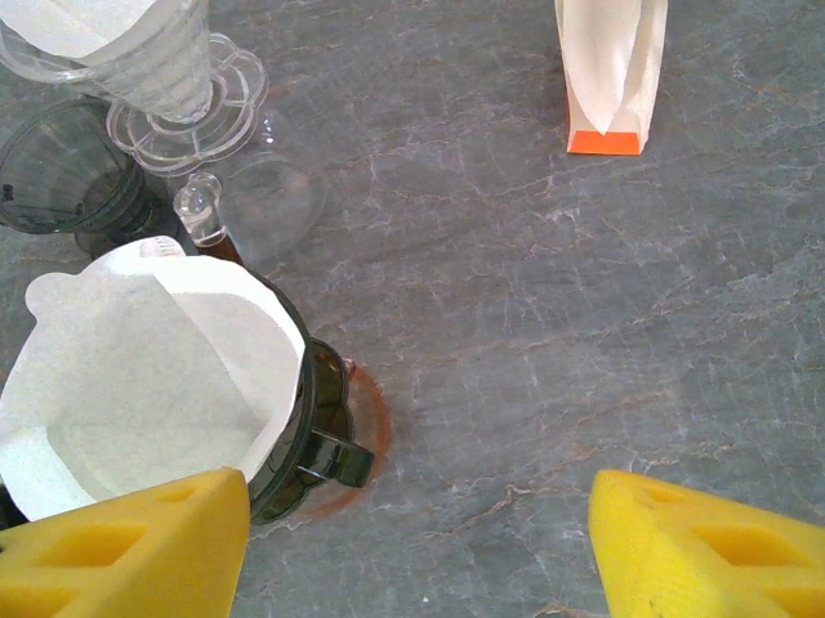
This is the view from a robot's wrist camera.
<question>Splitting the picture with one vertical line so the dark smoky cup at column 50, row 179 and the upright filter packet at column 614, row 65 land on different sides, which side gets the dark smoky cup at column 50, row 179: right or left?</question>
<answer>left</answer>
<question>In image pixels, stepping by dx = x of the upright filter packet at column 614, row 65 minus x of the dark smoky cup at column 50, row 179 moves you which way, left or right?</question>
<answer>right</answer>
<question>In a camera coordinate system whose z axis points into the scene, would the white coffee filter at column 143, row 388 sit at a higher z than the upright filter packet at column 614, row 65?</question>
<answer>no</answer>
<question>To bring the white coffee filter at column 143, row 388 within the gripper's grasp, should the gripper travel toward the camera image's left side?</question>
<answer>yes</answer>
